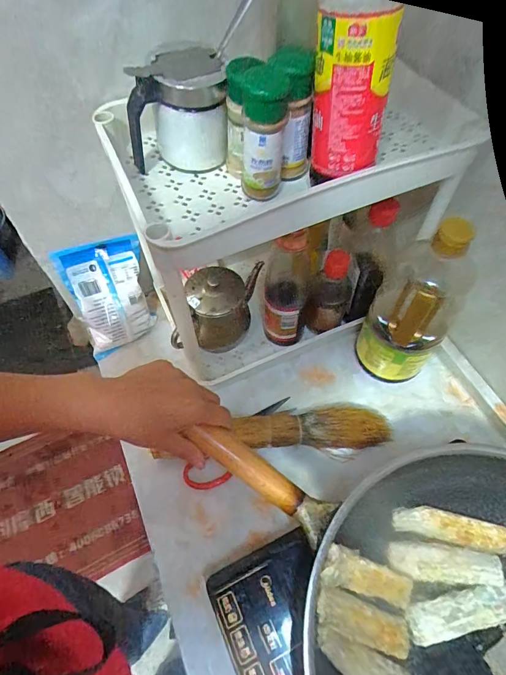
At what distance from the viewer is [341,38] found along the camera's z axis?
0.27 metres

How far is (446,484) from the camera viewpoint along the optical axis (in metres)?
0.40

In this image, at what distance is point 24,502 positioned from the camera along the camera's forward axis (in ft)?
3.84

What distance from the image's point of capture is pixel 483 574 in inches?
15.16

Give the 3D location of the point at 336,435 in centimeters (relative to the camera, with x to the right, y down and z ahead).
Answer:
(10.6, 12.4, 49.3)

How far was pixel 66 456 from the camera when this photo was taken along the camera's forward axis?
1.24m

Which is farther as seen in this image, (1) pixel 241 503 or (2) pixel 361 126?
(1) pixel 241 503

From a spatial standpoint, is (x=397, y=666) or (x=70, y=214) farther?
(x=70, y=214)

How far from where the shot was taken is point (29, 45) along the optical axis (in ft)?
1.18

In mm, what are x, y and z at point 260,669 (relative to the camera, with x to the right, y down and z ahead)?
(7, 313, 365)

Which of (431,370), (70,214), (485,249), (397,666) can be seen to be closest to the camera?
(397,666)

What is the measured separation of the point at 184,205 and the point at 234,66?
5.03 inches

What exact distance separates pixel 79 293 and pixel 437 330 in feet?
1.58

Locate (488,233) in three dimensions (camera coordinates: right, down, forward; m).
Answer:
(0.267, -0.118, 0.439)

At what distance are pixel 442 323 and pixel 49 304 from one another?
141.8cm

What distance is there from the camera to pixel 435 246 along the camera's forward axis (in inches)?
15.38

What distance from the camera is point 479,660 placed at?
35.7 centimetres

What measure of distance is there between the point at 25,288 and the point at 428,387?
5.575 feet

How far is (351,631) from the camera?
337 mm

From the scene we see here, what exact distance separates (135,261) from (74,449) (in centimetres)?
91.7

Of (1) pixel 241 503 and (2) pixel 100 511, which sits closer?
(1) pixel 241 503

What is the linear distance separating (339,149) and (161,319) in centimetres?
39.6

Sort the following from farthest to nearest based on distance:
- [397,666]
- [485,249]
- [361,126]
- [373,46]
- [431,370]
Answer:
[431,370] > [485,249] > [397,666] > [361,126] > [373,46]
